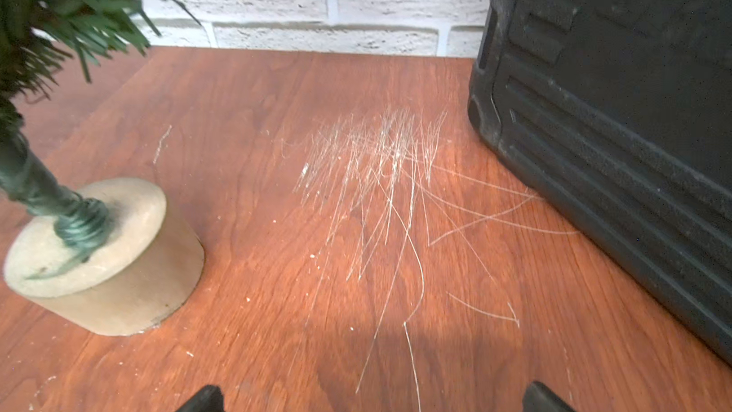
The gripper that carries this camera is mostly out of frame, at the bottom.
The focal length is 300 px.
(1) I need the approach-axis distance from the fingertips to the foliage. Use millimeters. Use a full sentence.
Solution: Ignoring sideways offset, the foliage is ahead of the fingertips along the gripper's axis by 45mm.
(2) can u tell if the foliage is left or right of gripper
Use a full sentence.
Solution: From the hand's current position, the foliage is to the left.
